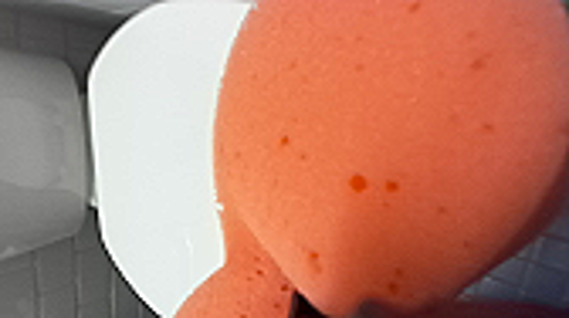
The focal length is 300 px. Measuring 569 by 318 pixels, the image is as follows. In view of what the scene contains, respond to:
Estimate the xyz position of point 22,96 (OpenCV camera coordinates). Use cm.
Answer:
(-40.8, -10.5, 47.1)

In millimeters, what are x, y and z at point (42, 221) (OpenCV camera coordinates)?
(-408, 105, 512)

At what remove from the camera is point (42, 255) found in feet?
2.165

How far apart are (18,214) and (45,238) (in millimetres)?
79

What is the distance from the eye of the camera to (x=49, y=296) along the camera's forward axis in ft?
2.245

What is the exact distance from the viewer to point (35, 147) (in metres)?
0.482

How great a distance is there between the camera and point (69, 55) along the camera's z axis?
63.5 cm

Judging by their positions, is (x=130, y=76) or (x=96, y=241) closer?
(x=130, y=76)

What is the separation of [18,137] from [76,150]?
0.264 feet

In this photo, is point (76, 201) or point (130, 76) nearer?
point (130, 76)

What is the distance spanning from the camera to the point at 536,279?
1.534ft

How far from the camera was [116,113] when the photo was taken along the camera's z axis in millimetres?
421

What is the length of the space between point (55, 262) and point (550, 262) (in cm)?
97.0

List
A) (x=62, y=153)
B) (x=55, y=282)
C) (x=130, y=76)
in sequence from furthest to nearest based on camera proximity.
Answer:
(x=55, y=282)
(x=62, y=153)
(x=130, y=76)

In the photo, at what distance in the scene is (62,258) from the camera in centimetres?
69.4

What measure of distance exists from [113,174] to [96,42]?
404mm

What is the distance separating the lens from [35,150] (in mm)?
482
